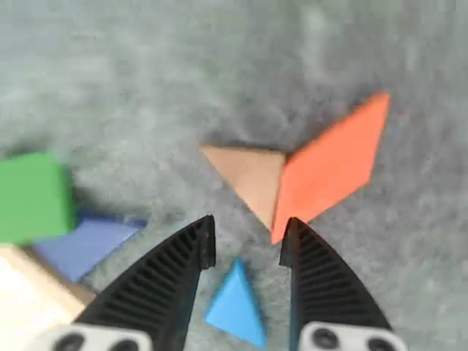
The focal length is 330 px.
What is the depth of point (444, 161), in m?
0.136
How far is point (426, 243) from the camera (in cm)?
14.6
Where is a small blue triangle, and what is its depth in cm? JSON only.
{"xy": [235, 303], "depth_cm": 15.6}
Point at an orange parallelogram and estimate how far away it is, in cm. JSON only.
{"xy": [333, 164], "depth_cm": 13.6}
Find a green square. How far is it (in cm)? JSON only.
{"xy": [33, 198], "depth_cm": 14.5}
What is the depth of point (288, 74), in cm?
13.2
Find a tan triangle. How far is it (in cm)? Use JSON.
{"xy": [248, 176], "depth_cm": 14.3}
